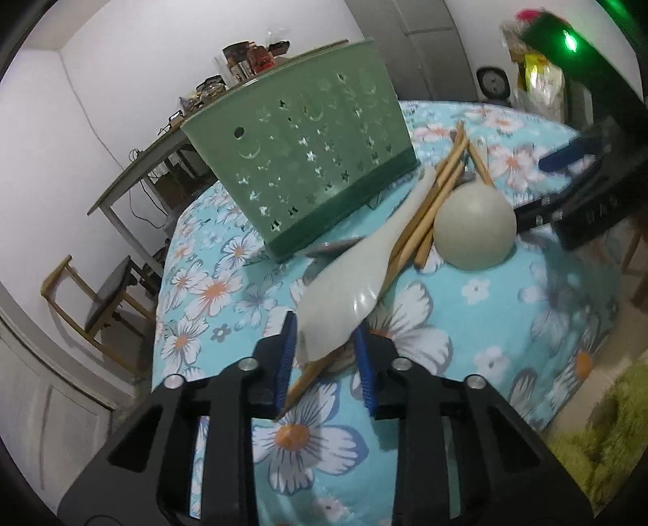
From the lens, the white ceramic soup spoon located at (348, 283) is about 128 millimeters away.
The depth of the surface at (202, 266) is 272 millimeters.
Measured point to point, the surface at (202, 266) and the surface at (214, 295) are 70 millimeters apart.
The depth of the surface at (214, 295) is 221 millimeters.
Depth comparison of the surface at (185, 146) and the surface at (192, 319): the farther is the surface at (185, 146).
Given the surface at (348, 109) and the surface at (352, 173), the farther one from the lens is the surface at (352, 173).
